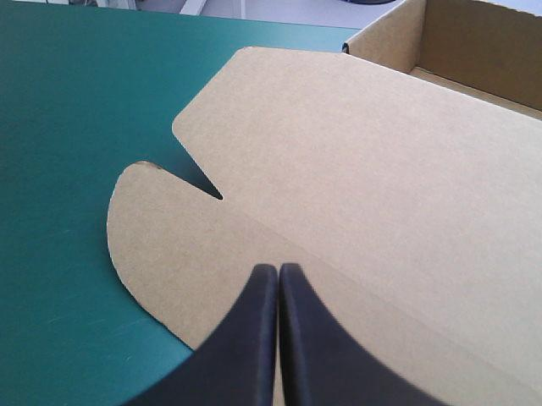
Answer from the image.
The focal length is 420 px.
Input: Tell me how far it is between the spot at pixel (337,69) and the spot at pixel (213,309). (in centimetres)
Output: roughly 24.3 cm
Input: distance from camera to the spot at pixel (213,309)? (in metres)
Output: roughly 0.302 m
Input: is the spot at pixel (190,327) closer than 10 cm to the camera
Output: no
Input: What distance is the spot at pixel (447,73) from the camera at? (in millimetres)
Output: roughly 547 mm
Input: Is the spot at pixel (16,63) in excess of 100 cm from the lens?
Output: no
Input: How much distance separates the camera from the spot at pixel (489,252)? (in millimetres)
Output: roughly 283 mm
